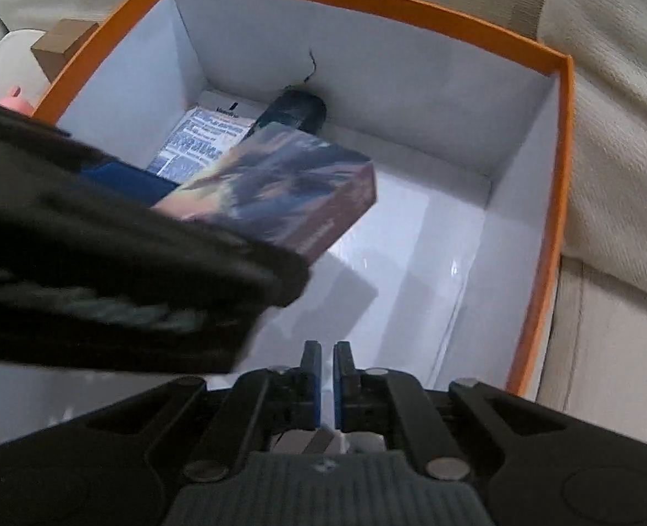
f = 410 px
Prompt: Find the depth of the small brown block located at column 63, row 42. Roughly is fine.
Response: 25 centimetres

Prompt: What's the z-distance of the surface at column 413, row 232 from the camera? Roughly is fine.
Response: 24 centimetres

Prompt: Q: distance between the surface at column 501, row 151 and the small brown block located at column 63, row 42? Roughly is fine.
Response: 34 centimetres

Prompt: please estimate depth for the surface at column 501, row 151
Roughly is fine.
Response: 22 centimetres

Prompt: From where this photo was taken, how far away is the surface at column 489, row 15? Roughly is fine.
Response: 24 centimetres

